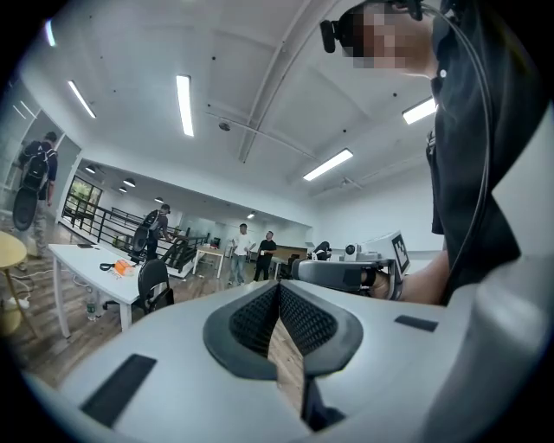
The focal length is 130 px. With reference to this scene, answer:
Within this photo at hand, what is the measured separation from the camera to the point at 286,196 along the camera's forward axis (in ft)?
13.020

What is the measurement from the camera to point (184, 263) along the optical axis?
10.112 feet

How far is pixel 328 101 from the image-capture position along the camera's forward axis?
157.1 centimetres

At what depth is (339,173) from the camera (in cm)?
277.4

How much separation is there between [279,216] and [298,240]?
1603mm

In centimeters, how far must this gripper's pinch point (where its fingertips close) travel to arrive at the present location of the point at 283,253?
578.1

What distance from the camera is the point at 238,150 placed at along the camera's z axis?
3227mm

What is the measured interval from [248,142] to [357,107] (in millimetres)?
2321

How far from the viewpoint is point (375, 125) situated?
5.158ft

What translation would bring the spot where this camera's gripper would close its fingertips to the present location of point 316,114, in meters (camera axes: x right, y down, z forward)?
(0.680, -1.834, 1.758)

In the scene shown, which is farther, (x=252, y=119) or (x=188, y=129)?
(x=252, y=119)

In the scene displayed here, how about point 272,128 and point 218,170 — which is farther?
point 218,170

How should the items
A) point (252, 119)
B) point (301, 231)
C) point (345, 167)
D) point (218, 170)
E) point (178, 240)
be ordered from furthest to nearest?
point (301, 231) → point (218, 170) → point (345, 167) → point (252, 119) → point (178, 240)

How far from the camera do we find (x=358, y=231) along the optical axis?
2.808 metres

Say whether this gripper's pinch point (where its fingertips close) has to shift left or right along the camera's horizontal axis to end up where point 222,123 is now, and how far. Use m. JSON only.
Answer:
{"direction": "left", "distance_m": 0.832}

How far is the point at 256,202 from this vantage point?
355.0 centimetres

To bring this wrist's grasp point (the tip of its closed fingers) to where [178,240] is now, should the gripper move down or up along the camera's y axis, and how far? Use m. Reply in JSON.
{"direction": "down", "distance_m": 0.229}

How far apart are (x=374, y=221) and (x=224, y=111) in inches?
156.05

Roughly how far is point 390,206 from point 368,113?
1.844 metres

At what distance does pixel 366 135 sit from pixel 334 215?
7.525 ft

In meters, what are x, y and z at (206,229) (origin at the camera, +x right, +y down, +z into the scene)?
(-3.411, 0.618, 5.871)

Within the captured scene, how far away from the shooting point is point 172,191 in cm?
532.5

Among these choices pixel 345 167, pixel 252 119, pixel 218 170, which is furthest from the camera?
pixel 218 170

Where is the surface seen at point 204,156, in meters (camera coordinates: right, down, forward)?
(-1.953, -1.657, 3.092)

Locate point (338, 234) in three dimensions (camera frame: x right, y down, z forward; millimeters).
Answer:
(1675, 490, 3351)

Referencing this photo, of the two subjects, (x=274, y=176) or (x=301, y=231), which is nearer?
(x=274, y=176)

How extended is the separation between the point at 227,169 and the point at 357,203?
355.1 cm
